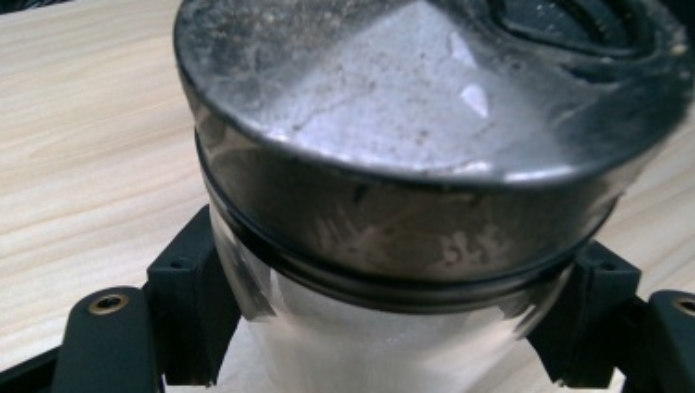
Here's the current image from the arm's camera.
Q: Could you check if the surface at (x=681, y=167) is closer to the camera than 0.4 metres? Answer in JSON.
A: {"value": true}
Q: What is the distance between the camera and the surface at (x=10, y=152)? Use metres. Answer in JSON.
A: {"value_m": 0.238}
Q: Work out which of the surface at (x=647, y=321) and the surface at (x=688, y=123) is closer to the camera. Answer in JSON.
A: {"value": "surface at (x=647, y=321)"}
Q: What's the distance to the surface at (x=17, y=267) from the camera position? Use metres. Answer in JSON.
A: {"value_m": 0.189}
Q: Which sits in front relative to the camera, the surface at (x=115, y=254) or the surface at (x=518, y=386)? Answer in JSON.
A: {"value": "surface at (x=518, y=386)"}
Q: How far is the surface at (x=688, y=123) to the surface at (x=10, y=152)? Use metres. Answer in JSON.
A: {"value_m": 0.432}
